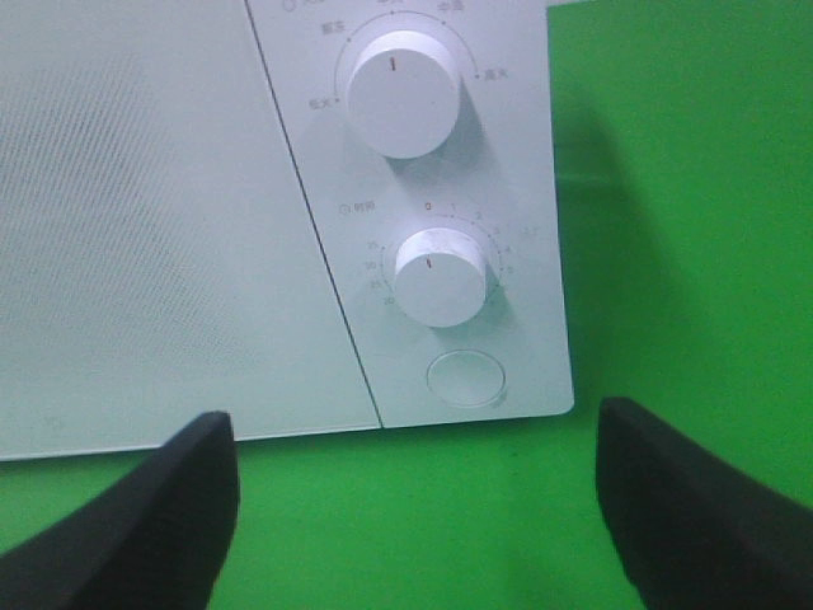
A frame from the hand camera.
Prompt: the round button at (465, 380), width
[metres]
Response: About 0.035 m across.

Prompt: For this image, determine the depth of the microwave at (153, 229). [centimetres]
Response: It's about 24.9 cm away.

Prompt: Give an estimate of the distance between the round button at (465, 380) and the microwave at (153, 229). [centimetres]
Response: Around 14.7 cm, point to point.

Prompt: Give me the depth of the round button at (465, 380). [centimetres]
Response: Around 28.9 cm.

